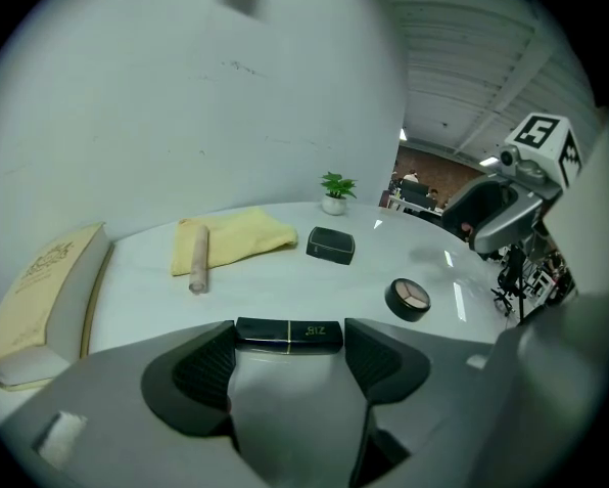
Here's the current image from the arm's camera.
**Question:** the depth at the surface at (300,170) (cm)?
**Answer:** 47.0 cm

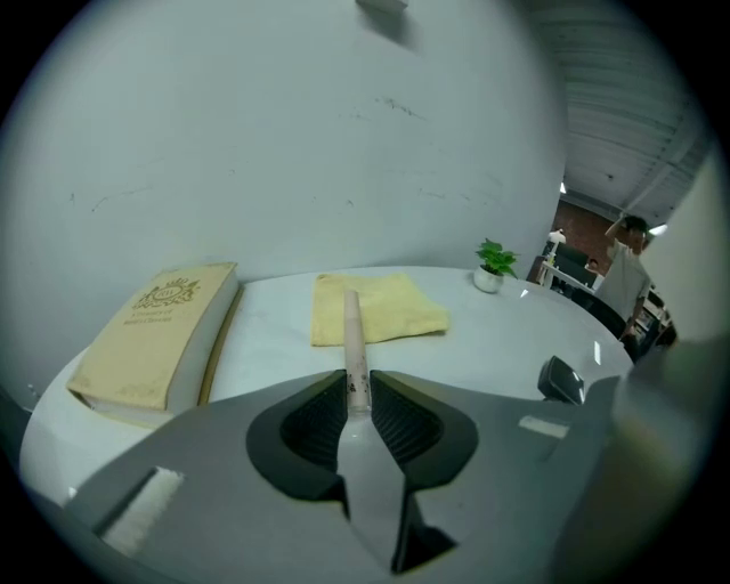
**Question:** the depth at the surface at (391,227) (cm)?
**Answer:** 34.4 cm

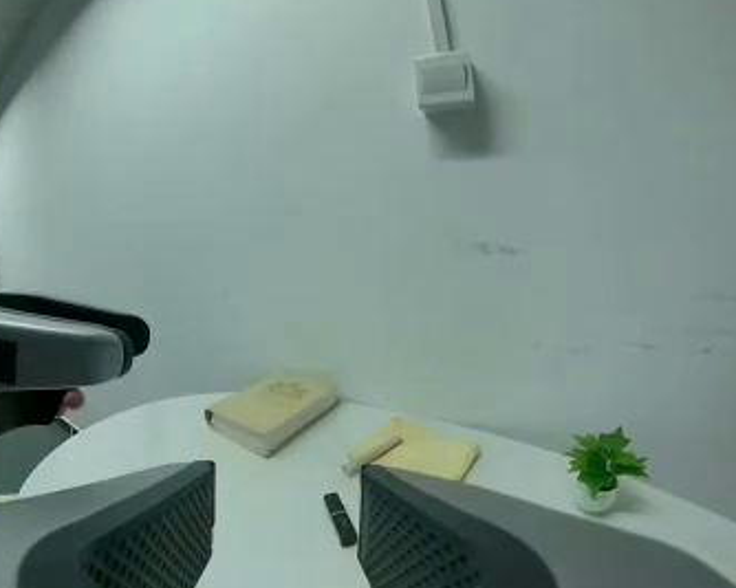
**Question:** the depth at the surface at (305,582) (cm)?
**Answer:** 27.5 cm

